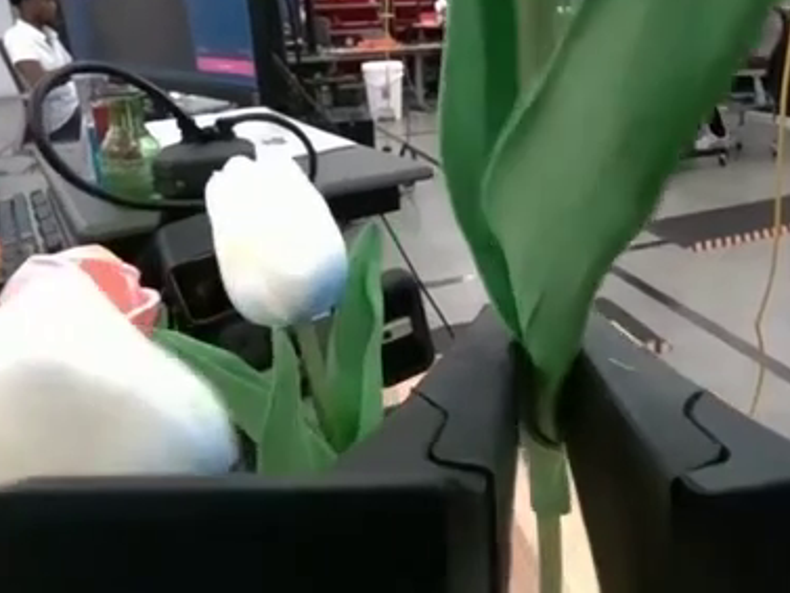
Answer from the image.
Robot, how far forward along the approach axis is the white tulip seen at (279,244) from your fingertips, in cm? 6.7 cm
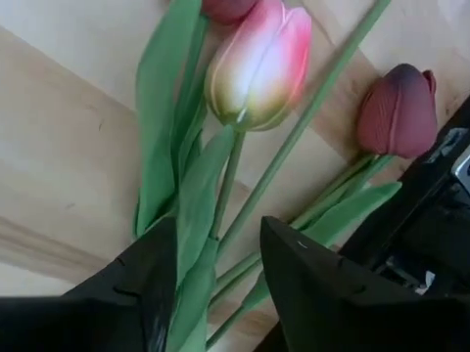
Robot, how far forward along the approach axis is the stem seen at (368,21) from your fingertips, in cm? 7.6 cm
